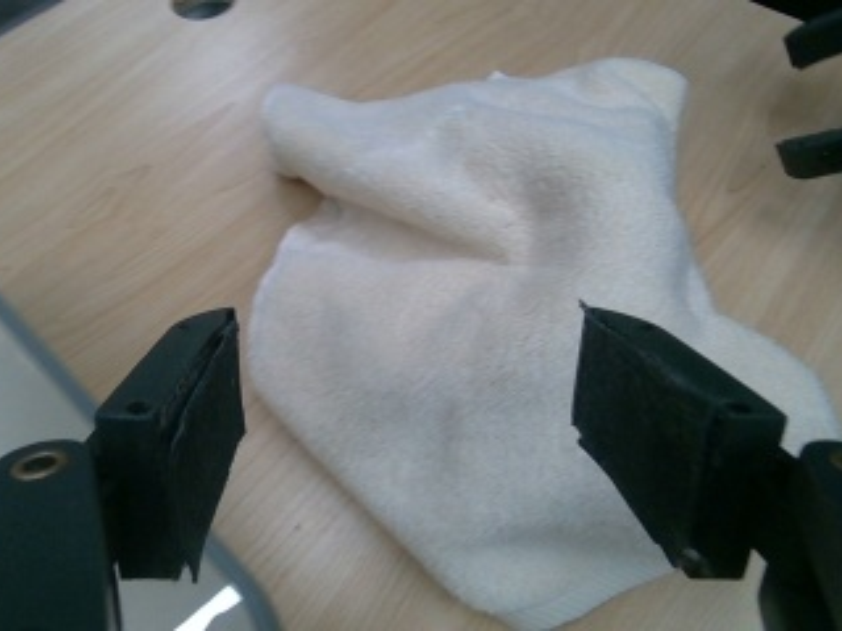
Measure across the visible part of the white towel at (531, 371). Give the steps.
Actual span ≈ 24.4 cm
Endpoints: (408, 98), (628, 584)
Span in pixels = sqrt((628 - 408)^2 + (584 - 98)^2) = 533 px
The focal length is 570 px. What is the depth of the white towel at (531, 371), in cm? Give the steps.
Distance from the camera = focal length * actual span / span in pixels = 570 * 24.4 / 533 = 26.1 cm
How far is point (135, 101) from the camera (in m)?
0.38
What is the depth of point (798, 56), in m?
0.33
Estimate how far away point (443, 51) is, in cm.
38.8
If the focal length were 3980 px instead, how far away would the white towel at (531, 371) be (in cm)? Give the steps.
Distance from the camera = focal length * actual span / span in pixels = 3980 * 24.4 / 533 = 182.2 cm
